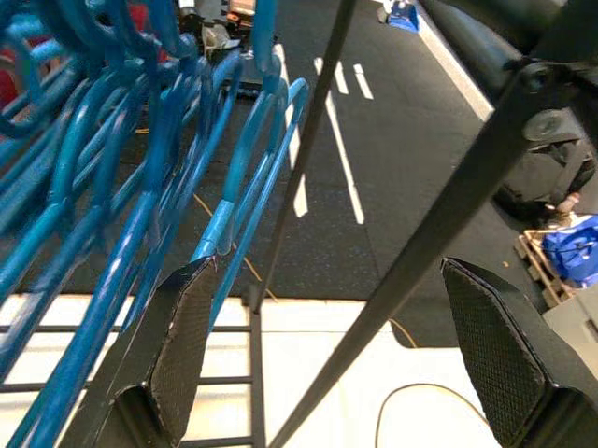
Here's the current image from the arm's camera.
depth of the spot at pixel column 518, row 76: 14 centimeters
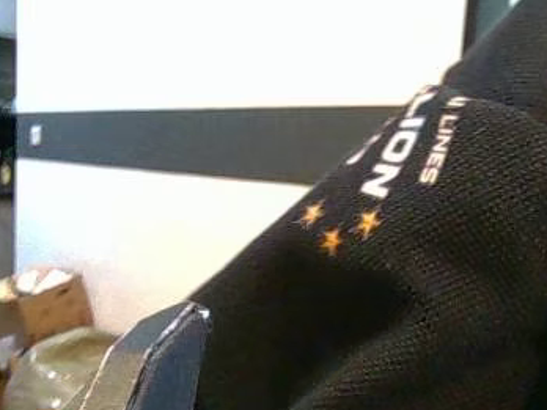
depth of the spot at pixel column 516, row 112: 11 centimeters
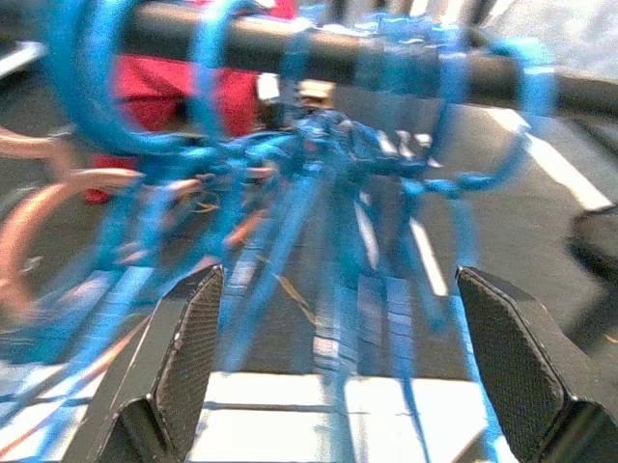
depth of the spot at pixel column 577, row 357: 7 centimeters
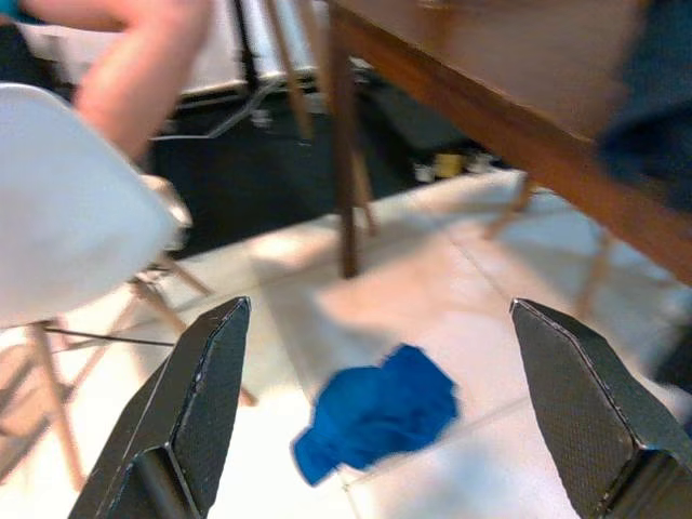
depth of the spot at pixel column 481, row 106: 46 centimeters
